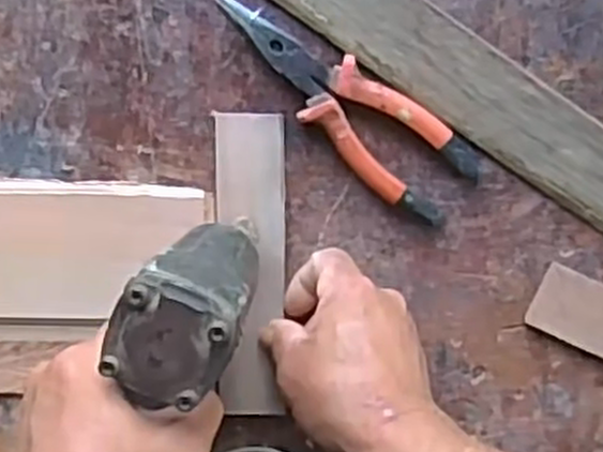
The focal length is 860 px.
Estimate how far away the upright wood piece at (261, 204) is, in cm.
54.2
